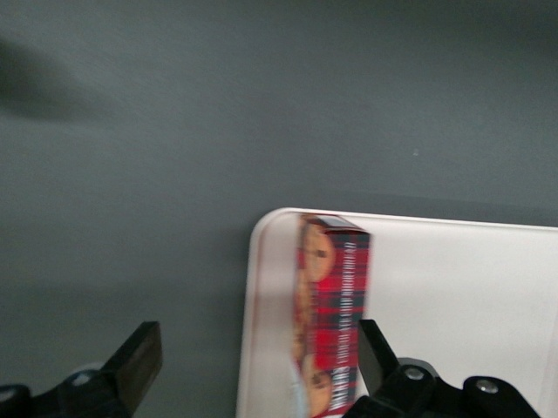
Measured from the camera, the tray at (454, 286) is 32 cm away.
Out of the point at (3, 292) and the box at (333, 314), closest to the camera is the box at (333, 314).
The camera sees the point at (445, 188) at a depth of 31 cm.
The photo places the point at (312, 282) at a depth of 23 cm.
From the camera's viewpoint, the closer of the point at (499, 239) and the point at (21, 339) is the point at (21, 339).
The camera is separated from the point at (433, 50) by 29 cm.
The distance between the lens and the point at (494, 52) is 30 cm.
